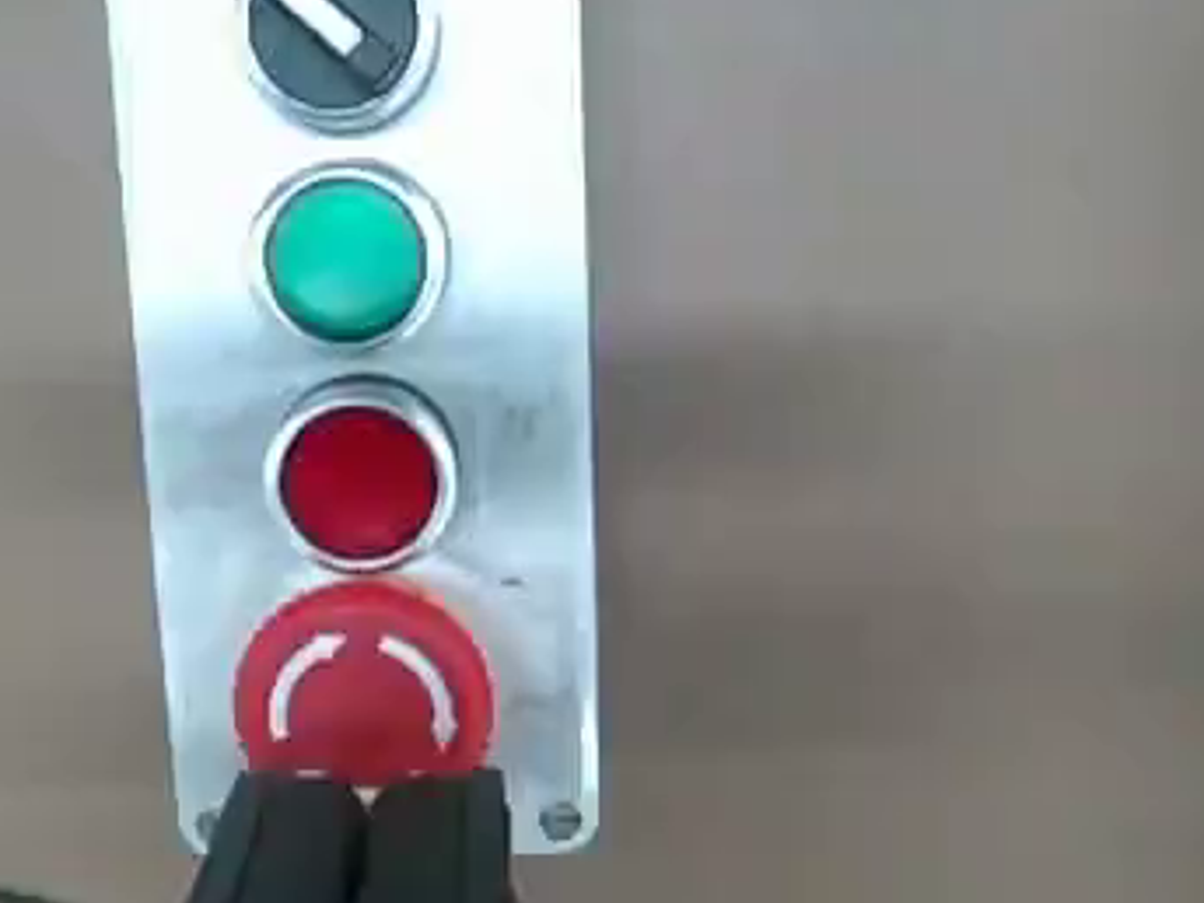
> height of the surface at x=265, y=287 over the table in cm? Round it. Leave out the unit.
8
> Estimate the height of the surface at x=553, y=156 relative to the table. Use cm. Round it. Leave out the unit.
7
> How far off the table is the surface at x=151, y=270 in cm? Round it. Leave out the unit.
7
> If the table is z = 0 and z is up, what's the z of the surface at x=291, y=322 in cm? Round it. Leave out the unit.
8
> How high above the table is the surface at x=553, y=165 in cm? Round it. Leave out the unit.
7
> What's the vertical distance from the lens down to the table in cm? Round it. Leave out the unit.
27
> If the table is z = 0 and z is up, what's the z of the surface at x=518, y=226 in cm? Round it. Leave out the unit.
7
